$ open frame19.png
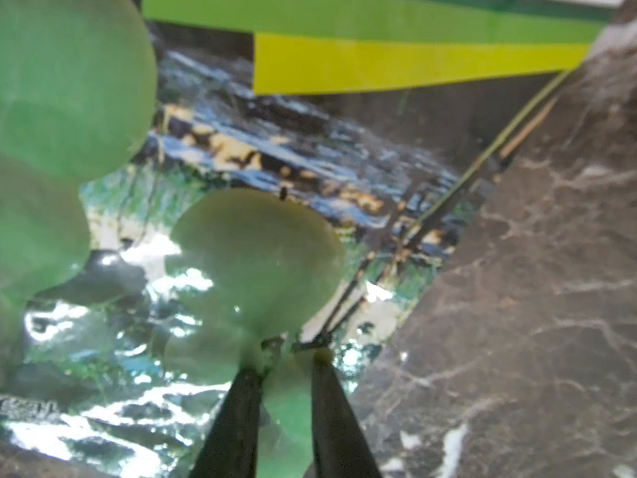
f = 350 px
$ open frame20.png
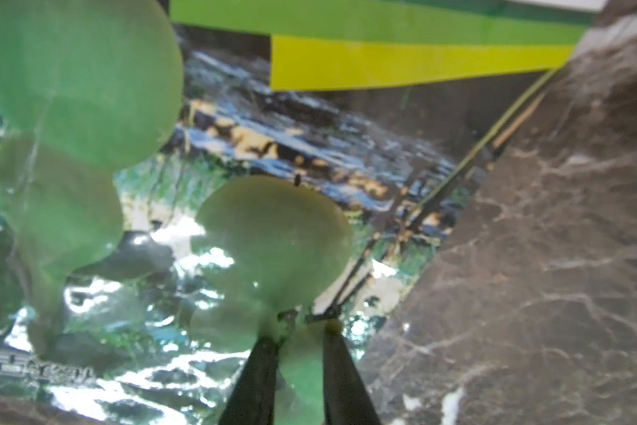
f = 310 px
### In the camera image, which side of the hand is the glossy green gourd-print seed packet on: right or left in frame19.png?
Left

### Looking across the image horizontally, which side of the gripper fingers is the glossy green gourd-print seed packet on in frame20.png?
Left

